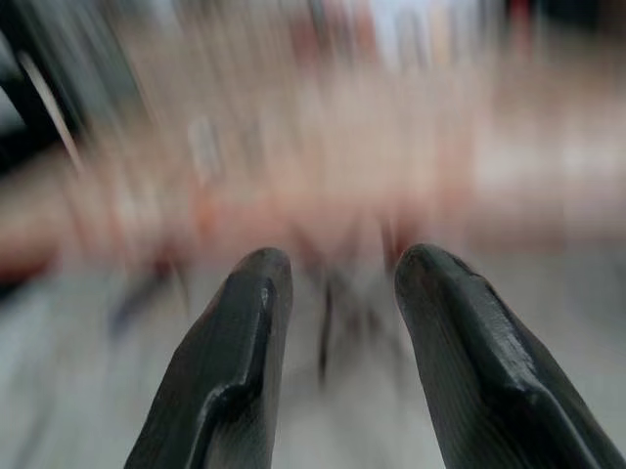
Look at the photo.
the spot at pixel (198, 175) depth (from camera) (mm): 477
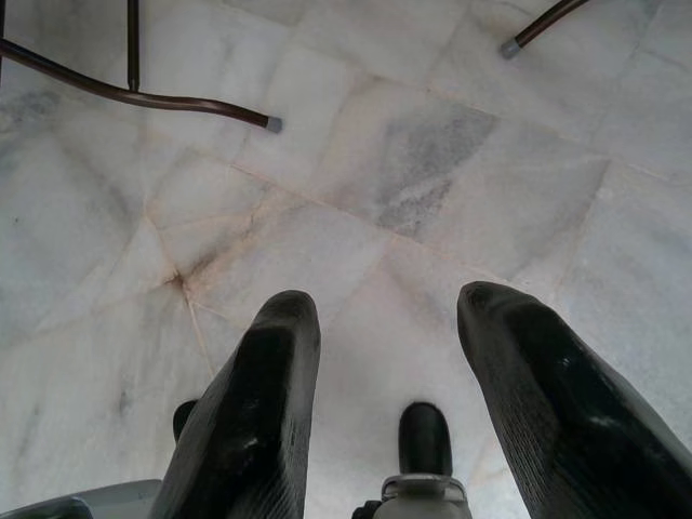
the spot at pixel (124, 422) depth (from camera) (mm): 696
